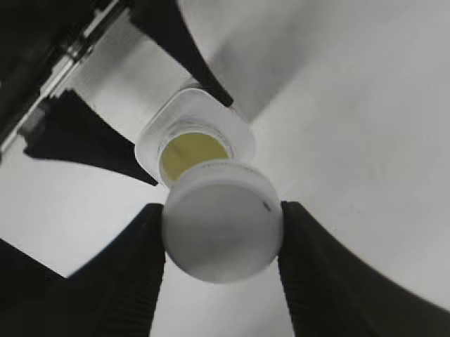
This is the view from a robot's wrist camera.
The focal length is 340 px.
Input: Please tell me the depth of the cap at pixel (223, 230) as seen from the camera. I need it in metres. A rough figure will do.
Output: ~0.10 metres.
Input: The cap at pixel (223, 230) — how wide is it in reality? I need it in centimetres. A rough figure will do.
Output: ~4 centimetres.
